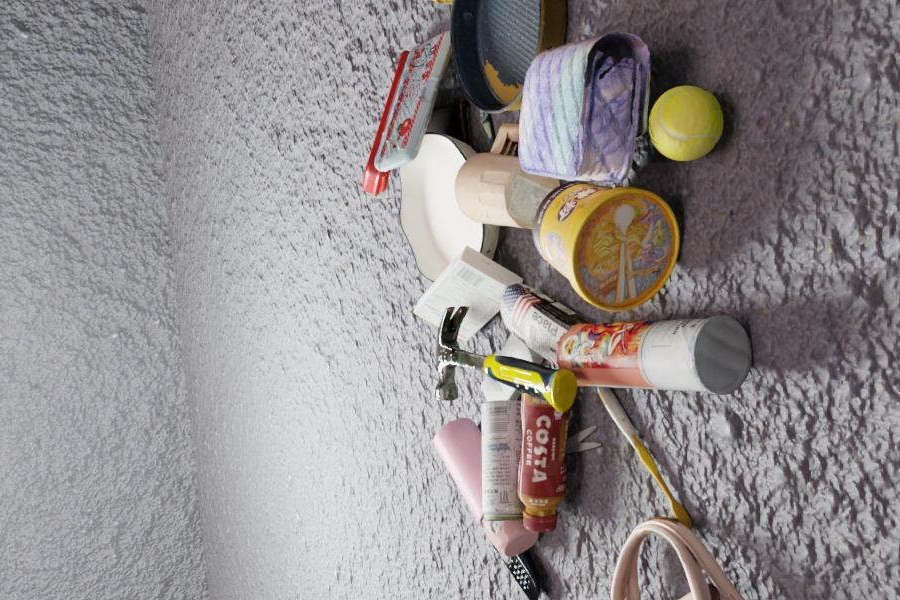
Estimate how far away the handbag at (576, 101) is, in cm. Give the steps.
Edges: (608, 33), (608, 186)
Real size ≈ 15.1 cm
Size in the image = 186 - 33 = 153 px
Focal length ≈ 920 px
Depth = focal length * real size / size in the image = 920 * 15.1 / 153 = 90.8 cm
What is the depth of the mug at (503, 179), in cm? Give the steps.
Edges: (454, 192), (518, 130)
Real size ≈ 10.3 cm
Size in the image = sqrt((518 - 454)^2 + (192 - 130)^2) = 89 px
Depth = focal length * real size / size in the image = 920 * 10.3 / 89 = 106.5 cm
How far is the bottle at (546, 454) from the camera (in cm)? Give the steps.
Edges: (545, 399), (539, 532)
Real size ≈ 15.6 cm
Size in the image = sqrt((545 - 539)^2 + (532 - 399)^2) = 133 px
Depth = focal length * real size / size in the image = 920 * 15.6 / 133 = 107.9 cm
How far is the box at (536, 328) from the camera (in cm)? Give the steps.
Edges: (504, 289), (567, 331)
Real size ≈ 8.8 cm
Size in the image = sqrt((567 - 504)^2 + (331 - 289)^2) = 76 px
Depth = focal length * real size / size in the image = 920 * 8.8 / 76 = 106.5 cm
